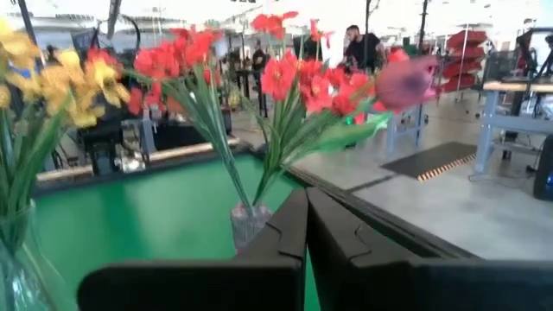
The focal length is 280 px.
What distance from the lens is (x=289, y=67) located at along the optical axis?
0.844 feet

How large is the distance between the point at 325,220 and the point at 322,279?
0.019m

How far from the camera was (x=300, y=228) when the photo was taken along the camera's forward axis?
0.071m

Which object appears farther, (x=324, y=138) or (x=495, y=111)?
(x=495, y=111)

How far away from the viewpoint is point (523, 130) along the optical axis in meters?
2.334

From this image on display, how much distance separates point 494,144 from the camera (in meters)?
2.605

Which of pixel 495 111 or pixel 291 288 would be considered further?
pixel 495 111

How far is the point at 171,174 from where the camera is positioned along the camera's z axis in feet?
2.282

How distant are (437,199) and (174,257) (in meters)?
2.275

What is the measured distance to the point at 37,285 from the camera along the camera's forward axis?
0.239 meters

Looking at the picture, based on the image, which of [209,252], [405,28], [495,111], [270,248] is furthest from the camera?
[405,28]

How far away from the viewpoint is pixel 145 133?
79.76 inches

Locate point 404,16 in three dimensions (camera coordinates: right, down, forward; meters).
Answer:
(1.771, -1.896, 3.817)

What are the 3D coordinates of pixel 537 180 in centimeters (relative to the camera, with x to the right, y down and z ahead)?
(199.7, 19.8, 211.1)

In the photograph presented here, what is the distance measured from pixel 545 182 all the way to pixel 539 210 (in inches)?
10.87

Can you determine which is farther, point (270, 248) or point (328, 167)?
point (328, 167)

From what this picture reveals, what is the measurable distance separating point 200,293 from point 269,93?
0.241 metres

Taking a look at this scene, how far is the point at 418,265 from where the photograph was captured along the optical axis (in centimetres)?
3.4

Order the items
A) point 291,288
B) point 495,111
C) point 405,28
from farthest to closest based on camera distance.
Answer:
point 405,28
point 495,111
point 291,288

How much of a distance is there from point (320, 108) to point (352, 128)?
0.135 feet

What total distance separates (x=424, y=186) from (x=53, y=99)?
2.649 metres

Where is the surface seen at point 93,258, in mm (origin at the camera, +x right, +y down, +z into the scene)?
(-257, 147, 388)

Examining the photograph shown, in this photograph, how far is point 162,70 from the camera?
12.93 inches
